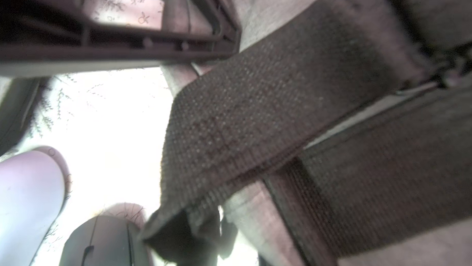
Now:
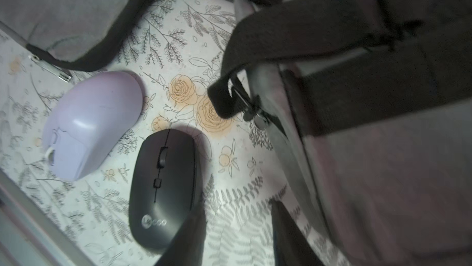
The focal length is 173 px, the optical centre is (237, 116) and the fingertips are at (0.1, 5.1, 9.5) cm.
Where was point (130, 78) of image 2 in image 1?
[44, 157]
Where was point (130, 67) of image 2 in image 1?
[45, 141]
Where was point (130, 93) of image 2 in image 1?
[44, 179]
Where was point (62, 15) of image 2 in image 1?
out of view
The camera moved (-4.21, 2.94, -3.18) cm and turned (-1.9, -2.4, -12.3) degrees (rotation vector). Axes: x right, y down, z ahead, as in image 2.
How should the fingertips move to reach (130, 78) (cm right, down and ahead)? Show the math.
In image 1: (44, 157)
Lens distortion: small
Without the rotation = (44, 157) rotated by (1.9, 2.4, 12.3) degrees = (57, 110)
Parallax in x = 57 - 130 = -73 px
Pixels from centre = 57 - 237 = -180 px
Depth = (focal length * move right - pixels from centre * move ahead) / parallax = (173 * (-4.21) - (-180) * (-3.18)) / (-73) = (-728.33 - 572.4) / (-73) = -1300.73 / (-73) = 17.8 cm
Right of the camera ~ -11.0 cm
Down from the camera ~ -3.7 cm
From the fingertips = (right, down, depth) - fingertips = (-11.0, -3.7, 17.8) - (0.1, 5.1, 9.5) = (-11.1, -8.8, 8.3) cm
Would closing now pinch that exact spot? no
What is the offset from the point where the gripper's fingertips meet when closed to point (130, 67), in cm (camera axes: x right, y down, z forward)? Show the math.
In image 1: (45, 141)
Lens distortion: small
Without the rotation = (45, 141) rotated by (1.9, 2.4, 12.3) degrees = (60, 95)
Parallax in x = 60 - 130 = -70 px
Pixels from centre = 60 - 237 = -177 px
Depth = (focal length * move right - pixels from centre * move ahead) / parallax = (173 * (-4.21) - (-177) * (-3.18)) / (-70) = (-728.33 - 562.86) / (-70) = -1291.19 / (-70) = 18.4 cm
Right of the camera ~ -11.4 cm
Down from the camera ~ -4.9 cm
From the fingertips = (right, down, depth) - fingertips = (-11.4, -4.9, 18.4) - (0.1, 5.1, 9.5) = (-11.5, -10.0, 8.9) cm
Would closing now pinch that exact spot? no
